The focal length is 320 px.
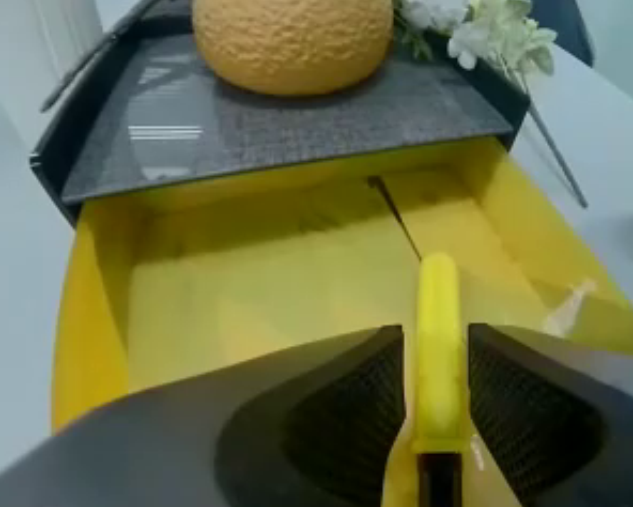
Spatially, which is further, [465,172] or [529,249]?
[465,172]

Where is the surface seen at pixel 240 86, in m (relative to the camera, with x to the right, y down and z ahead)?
(-0.037, -0.070, 0.134)

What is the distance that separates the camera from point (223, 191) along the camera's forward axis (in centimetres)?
17.3

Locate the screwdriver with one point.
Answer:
(433,354)

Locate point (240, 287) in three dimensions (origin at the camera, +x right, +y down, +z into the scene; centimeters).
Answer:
(-3.4, 1.6, 15.7)

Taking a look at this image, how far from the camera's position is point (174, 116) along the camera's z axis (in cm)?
13.9

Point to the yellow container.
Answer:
(86, 311)

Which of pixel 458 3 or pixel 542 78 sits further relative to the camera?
pixel 542 78

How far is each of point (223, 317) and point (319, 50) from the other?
11.9 centimetres

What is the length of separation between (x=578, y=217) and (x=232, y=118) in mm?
214

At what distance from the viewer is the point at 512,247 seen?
0.485ft

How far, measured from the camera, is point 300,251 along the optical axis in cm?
16.5

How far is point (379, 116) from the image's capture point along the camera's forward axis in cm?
13.3

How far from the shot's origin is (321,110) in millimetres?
136

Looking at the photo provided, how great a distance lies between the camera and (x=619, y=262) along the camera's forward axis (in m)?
0.143

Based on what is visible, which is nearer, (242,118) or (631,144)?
(242,118)

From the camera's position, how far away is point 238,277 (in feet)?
0.525

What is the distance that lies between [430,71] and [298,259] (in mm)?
125

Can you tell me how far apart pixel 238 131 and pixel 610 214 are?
0.238 meters
